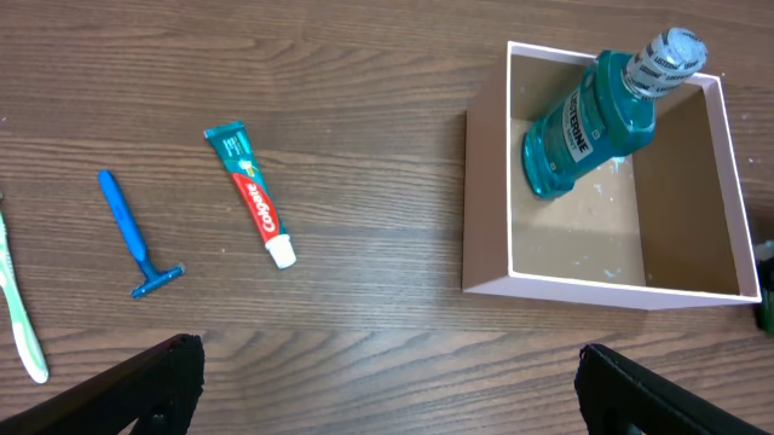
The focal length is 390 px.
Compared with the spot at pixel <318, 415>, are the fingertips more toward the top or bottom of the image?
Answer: top
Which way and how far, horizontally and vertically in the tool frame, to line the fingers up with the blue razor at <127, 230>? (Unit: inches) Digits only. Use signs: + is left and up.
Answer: +8.2, -2.9
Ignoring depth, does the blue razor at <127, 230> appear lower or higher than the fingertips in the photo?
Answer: higher
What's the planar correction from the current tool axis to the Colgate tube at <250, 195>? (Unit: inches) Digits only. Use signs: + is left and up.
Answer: +4.5, -2.1
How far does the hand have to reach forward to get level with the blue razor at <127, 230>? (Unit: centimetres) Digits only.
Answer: 20.4
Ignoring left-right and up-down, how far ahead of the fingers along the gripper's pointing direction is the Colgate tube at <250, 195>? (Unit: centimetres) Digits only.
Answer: 23.1
